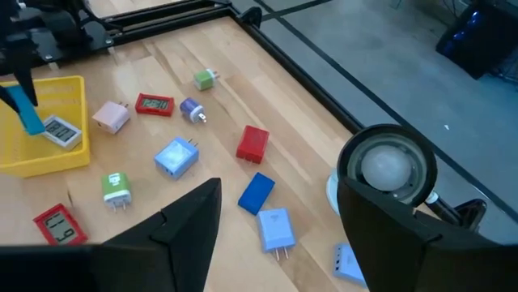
the lavender plug block located at column 275, row 227 vertical displacement from fingertip boresight, wrist camera	Down 19.1 centimetres
the blue block located at column 256, row 193 in-plane fingertip correction	Left 1.2 centimetres, then down 16.3 centimetres
fingertip distance (the white round roll)	26.7 centimetres
the lavender plug block located at column 275, row 227 along-axis distance ahead of gripper	21.9 centimetres
